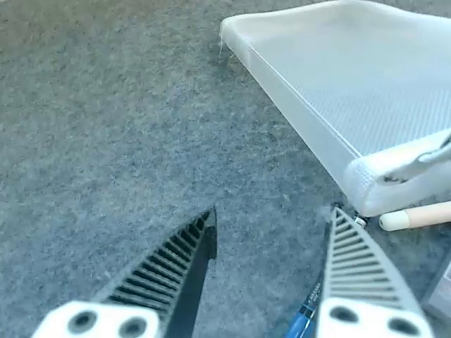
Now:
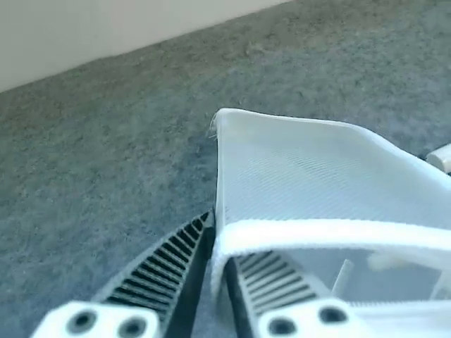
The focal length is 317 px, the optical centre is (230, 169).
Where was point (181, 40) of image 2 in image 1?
out of view
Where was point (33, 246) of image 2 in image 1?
[11, 188]
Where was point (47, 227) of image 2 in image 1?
[26, 167]
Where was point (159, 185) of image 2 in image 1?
[153, 126]
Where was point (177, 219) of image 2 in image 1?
[173, 165]
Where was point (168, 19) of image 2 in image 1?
out of view
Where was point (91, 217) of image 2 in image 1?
[75, 159]
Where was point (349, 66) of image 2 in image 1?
out of view
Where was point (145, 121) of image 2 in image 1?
[138, 50]
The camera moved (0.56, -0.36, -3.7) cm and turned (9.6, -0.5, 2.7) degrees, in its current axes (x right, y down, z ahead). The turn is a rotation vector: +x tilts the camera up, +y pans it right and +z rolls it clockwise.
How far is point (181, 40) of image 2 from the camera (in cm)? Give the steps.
Same point in image 1: out of view, so can't triangulate
Depth by eye: about 48.9 cm
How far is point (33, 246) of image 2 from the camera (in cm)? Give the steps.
Same point in image 1: (11, 188)
Lens distortion: small
With the camera's turn undone = (11, 188) rotated by (-9.6, 0.5, -2.7) degrees = (12, 253)
Parallax in x = 12 - 33 = -21 px
Pixels from centre = 12 - 230 = -218 px
Depth = (focal length * move right - pixels from centre * move ahead) / parallax = (317 * 0.56 - (-218) * (-3.7)) / (-21) = (177.52 - 806.6) / (-21) = -629.08 / (-21) = 30.0 cm
